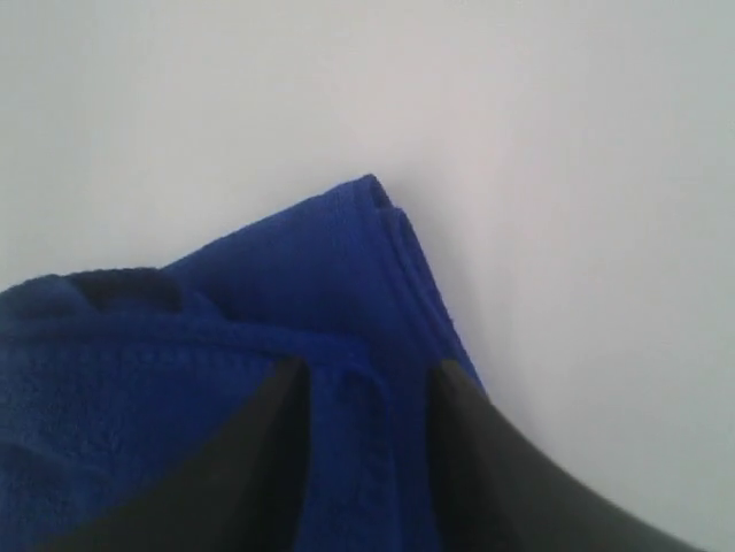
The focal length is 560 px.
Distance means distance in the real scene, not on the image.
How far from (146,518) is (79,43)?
0.640ft

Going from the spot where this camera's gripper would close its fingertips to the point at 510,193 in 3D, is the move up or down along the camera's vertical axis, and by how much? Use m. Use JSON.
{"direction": "up", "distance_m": 0.048}

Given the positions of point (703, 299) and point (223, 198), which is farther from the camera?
point (223, 198)

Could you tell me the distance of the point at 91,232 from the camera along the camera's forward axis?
19.7 centimetres

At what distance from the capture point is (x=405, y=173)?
0.17m

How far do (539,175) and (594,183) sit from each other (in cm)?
1.4

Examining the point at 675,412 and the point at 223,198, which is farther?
the point at 223,198

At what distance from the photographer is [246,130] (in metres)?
0.18

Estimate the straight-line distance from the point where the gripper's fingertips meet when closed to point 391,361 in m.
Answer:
0.03

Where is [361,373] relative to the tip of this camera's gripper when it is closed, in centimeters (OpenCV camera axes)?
(-0.1, -0.1, 2.3)

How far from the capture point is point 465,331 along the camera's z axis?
0.16 meters

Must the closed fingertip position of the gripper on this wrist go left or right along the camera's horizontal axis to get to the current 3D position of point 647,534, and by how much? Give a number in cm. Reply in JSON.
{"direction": "right", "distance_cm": 3.2}

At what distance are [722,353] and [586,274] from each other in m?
0.04

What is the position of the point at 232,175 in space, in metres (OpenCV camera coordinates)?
(-0.043, -0.025, 0.183)

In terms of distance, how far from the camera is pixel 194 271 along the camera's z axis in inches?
6.63

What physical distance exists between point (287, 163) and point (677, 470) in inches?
5.35

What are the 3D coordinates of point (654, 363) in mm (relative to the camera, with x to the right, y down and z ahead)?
(73, 28, 146)

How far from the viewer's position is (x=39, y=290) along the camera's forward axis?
0.517 feet

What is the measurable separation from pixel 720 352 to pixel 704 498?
0.117ft

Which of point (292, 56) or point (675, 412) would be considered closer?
point (675, 412)

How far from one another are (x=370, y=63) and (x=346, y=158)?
30 mm

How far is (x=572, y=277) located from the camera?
0.15m

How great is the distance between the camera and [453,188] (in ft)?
0.54

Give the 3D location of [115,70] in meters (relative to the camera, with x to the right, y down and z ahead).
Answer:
(-0.088, -0.064, 0.202)

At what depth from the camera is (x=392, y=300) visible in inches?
5.90
